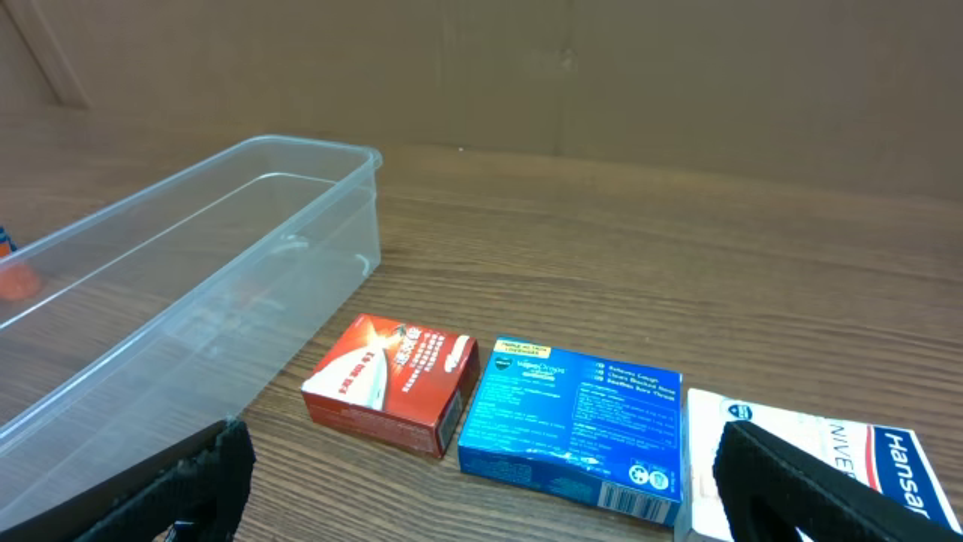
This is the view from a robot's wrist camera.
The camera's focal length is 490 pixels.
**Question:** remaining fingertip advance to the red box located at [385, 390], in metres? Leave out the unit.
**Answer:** 0.153

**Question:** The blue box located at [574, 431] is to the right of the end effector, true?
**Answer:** yes

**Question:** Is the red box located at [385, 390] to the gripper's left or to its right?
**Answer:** left

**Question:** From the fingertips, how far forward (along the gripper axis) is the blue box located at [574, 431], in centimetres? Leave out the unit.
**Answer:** 12.4

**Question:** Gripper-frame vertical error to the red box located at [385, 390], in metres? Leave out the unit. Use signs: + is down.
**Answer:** 0.108

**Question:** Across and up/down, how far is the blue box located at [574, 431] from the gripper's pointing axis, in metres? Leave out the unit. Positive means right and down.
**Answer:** 0.049, 0.110

